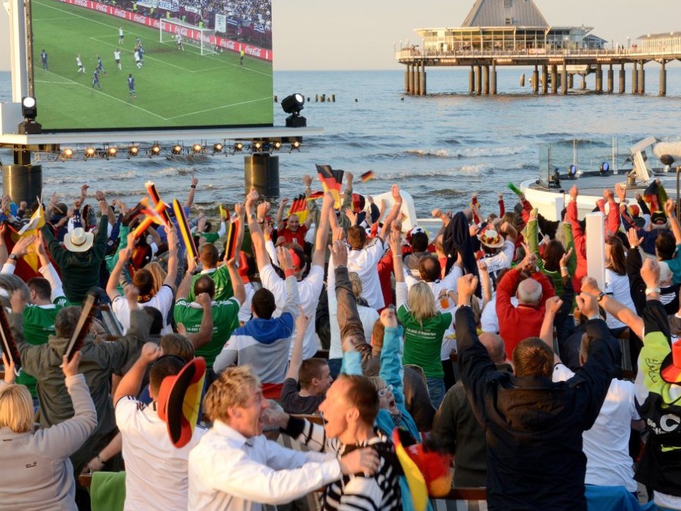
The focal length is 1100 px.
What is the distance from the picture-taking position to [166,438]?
167 inches

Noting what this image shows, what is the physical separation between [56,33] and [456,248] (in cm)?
1771

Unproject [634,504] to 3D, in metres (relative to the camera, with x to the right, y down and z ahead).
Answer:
(1.33, 1.13, 5.00)

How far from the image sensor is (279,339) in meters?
6.45

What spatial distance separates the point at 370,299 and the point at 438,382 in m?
2.03

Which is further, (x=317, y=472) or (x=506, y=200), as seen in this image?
(x=506, y=200)

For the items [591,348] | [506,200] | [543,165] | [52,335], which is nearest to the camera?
[591,348]

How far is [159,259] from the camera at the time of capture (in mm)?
9857

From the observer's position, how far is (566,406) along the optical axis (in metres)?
4.04

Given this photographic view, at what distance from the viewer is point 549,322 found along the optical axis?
4.83m

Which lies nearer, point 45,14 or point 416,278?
point 416,278

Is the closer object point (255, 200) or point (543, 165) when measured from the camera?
point (255, 200)

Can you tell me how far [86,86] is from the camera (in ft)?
83.4

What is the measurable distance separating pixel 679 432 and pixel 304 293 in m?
2.99

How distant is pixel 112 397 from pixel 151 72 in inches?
836

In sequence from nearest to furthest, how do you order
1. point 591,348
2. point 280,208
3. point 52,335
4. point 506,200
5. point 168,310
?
point 591,348 < point 52,335 < point 168,310 < point 280,208 < point 506,200

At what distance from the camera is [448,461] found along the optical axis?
383cm

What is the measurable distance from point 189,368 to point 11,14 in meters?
22.5

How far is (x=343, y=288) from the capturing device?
17.9 ft

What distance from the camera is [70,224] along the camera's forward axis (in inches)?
462

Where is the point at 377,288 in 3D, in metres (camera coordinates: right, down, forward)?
(0.31, 0.28, 9.11)

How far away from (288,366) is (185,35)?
21.5 m

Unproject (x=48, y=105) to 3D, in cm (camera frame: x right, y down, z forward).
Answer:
(-659, -338, 2492)
